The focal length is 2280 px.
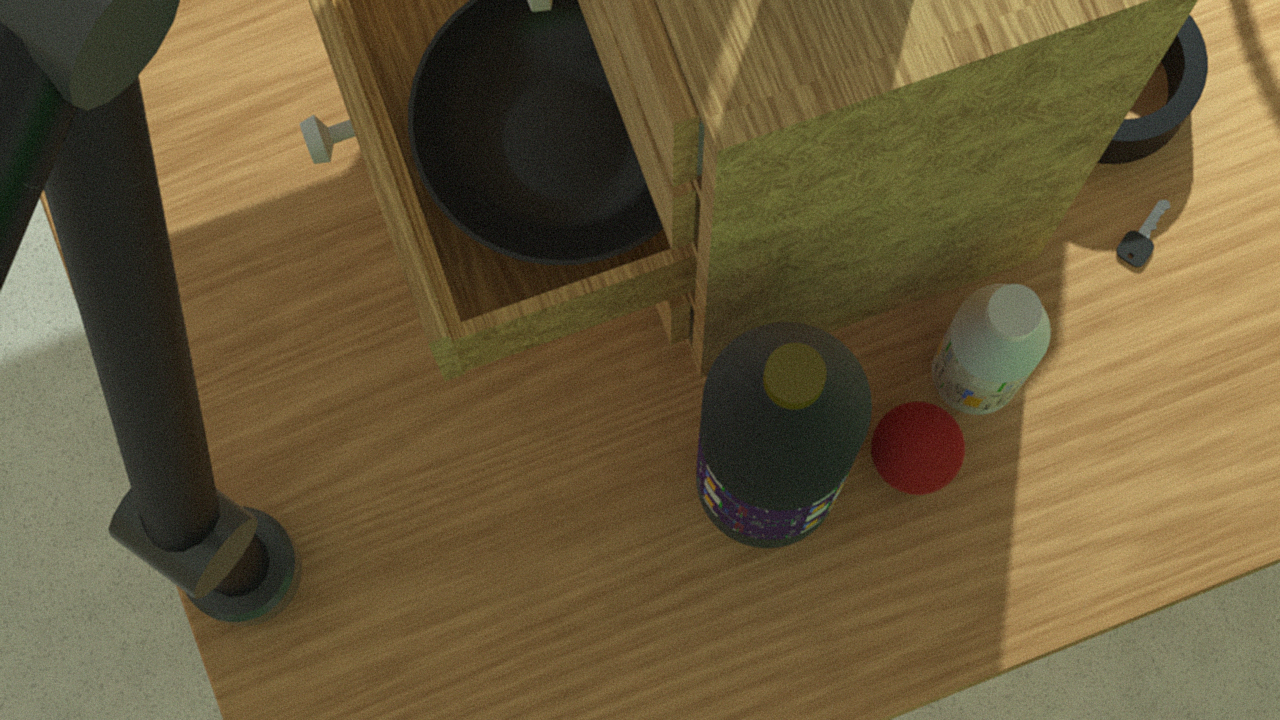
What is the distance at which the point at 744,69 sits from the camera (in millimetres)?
972

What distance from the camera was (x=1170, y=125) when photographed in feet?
4.601

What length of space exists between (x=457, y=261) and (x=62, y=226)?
0.480m

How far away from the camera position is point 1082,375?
55.85 inches

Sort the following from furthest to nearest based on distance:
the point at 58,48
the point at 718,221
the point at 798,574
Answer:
the point at 798,574, the point at 718,221, the point at 58,48

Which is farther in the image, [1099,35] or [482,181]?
[482,181]

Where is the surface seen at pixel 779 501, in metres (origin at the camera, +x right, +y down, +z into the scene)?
(0.074, 0.075, 1.214)

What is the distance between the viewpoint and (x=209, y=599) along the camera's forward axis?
1359 mm

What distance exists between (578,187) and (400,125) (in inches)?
4.36

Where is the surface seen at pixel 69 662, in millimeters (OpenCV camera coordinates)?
(-516, 274, 2062)

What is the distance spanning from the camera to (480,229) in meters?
1.272

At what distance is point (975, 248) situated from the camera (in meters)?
1.339

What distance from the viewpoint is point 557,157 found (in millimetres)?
1311

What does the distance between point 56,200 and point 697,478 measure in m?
0.621

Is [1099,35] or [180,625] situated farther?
[180,625]

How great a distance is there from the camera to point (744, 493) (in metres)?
1.220

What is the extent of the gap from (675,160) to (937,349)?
0.415 metres
